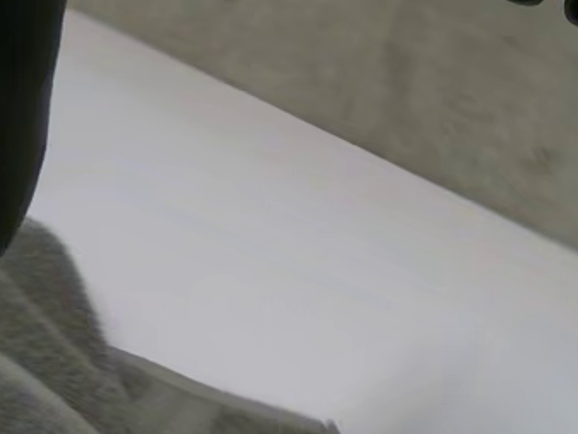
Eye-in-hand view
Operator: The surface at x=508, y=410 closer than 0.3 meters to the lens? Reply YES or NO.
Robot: NO
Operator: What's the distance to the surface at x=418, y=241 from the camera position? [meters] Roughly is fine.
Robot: Around 0.58 meters.
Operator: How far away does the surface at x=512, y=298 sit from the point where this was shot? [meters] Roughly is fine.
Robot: About 0.53 meters from the camera.
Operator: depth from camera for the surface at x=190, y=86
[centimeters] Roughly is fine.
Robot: About 79 centimeters from the camera.
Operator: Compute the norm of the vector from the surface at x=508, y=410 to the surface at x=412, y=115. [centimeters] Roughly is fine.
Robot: Around 38 centimeters.
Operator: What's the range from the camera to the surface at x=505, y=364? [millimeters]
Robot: 448 millimeters.
